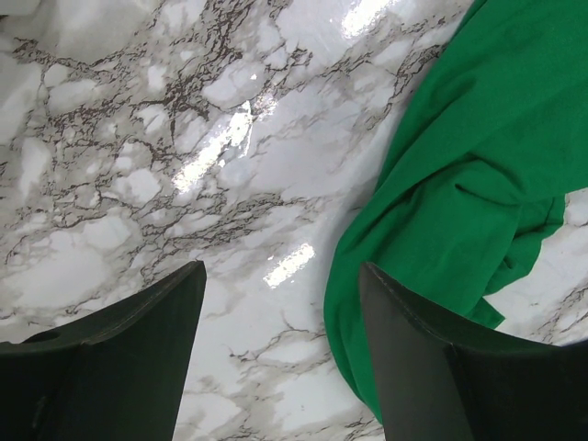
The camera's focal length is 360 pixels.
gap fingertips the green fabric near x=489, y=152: 14.5 cm
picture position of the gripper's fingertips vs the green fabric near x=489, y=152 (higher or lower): lower
